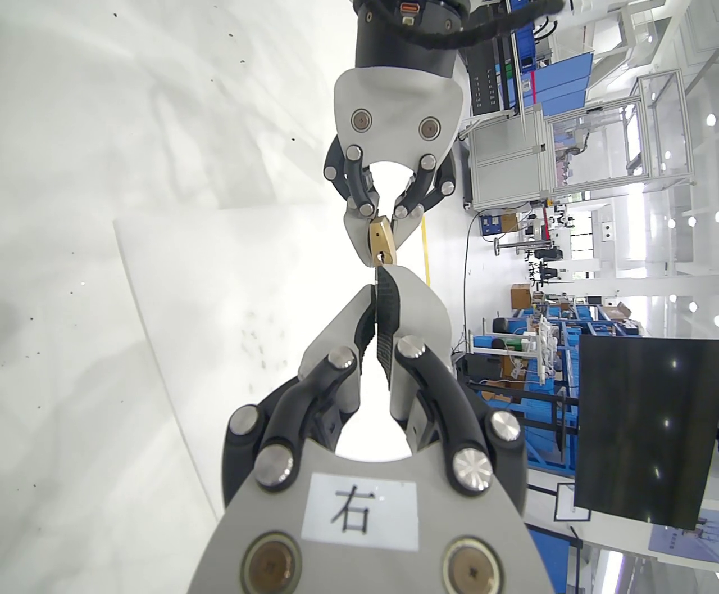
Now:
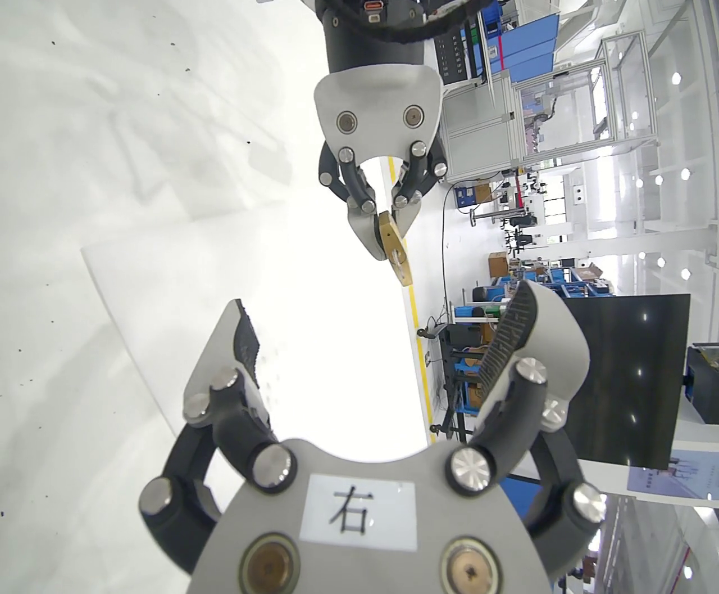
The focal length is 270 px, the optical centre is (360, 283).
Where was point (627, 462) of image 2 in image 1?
[647, 519]
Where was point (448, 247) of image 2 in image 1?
[469, 274]
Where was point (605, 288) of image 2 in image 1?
[635, 329]
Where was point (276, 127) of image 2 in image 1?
[315, 129]
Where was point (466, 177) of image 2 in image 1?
[493, 205]
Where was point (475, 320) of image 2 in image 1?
[495, 352]
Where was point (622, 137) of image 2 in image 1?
[656, 174]
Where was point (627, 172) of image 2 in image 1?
[658, 212]
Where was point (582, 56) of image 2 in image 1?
[615, 94]
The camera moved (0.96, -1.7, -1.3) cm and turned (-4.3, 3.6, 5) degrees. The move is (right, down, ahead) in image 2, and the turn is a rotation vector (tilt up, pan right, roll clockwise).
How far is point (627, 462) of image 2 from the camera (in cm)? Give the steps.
Match in image 1: (647, 519)
Lens distortion: too large to triangulate
Depth ≈ 178.8 cm
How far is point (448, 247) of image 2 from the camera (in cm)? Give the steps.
Match in image 1: (469, 274)
Lens distortion: small
Corrected for the turn = (469, 274) rotated by (4.3, -3.6, -5) degrees = (448, 245)
Shift in y = 245 − 247 = -2 px, too small to triangulate
Depth ≈ 326.2 cm
